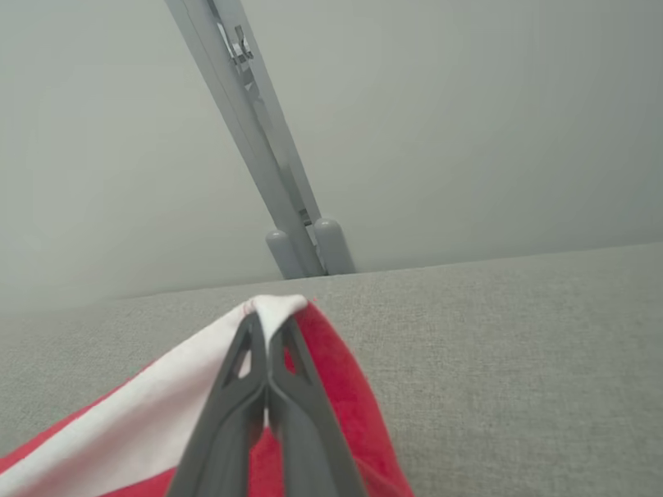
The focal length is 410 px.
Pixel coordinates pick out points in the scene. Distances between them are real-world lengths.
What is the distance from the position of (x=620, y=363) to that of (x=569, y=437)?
0.148 ft

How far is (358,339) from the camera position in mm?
258

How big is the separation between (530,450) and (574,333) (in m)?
0.069

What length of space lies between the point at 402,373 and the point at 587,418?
0.270ft

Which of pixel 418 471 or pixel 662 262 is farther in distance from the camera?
pixel 662 262

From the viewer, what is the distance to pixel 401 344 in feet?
0.800

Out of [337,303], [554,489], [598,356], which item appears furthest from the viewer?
[337,303]

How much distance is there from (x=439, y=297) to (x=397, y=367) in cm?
6.1

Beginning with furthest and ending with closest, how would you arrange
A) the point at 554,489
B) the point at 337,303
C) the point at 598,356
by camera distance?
1. the point at 337,303
2. the point at 598,356
3. the point at 554,489

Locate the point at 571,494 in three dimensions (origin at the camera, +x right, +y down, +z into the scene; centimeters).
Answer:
(8.8, 9.1, 15.4)

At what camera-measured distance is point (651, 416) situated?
170 mm

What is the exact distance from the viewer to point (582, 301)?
0.755 feet

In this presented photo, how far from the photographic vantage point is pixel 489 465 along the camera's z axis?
17.0 centimetres

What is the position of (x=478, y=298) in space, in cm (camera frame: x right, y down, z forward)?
(8.7, 3.0, 25.7)

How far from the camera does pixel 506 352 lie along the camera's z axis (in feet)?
0.711

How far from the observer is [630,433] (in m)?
0.166

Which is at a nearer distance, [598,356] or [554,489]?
[554,489]

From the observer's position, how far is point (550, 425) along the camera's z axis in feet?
0.584

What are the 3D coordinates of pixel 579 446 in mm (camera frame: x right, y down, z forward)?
(97, 78, 167)

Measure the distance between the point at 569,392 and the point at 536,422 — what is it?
21mm

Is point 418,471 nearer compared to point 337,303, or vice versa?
point 418,471

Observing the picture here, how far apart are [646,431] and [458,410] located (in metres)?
0.068

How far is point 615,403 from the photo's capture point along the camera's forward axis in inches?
7.02
